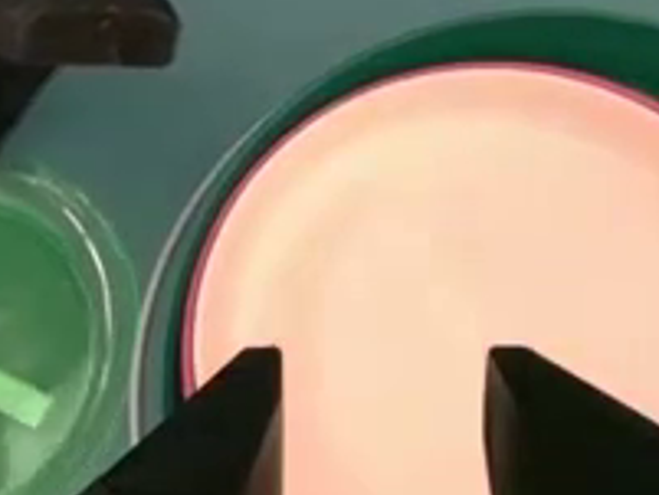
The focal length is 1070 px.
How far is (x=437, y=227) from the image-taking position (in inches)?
14.23

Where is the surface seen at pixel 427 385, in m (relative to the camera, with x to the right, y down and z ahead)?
(0.031, 0.043, 0.339)

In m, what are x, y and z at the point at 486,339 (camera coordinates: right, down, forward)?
(0.050, 0.029, 0.346)

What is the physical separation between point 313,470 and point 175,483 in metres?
0.252

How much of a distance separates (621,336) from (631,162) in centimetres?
6.3

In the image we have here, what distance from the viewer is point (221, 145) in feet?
1.316

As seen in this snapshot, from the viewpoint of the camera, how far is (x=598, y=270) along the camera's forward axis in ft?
1.162

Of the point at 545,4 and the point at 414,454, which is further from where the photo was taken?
the point at 545,4

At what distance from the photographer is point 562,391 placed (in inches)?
3.69

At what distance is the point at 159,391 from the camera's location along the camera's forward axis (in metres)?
0.362

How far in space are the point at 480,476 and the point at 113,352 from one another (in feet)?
0.434

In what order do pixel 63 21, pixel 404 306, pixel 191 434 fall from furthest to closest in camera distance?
pixel 404 306 → pixel 63 21 → pixel 191 434

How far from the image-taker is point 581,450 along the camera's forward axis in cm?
8.2

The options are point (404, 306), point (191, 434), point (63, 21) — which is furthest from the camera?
point (404, 306)

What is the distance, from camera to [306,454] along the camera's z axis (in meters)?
0.323

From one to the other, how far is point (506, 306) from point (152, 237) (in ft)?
0.425

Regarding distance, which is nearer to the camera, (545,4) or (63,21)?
(63,21)

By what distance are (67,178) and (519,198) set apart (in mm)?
167

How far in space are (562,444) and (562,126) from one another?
0.299 meters

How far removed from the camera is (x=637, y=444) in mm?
83

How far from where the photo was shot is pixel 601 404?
3.57 inches

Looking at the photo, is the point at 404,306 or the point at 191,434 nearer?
the point at 191,434

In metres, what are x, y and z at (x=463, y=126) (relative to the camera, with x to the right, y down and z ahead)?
(0.046, -0.042, 0.370)
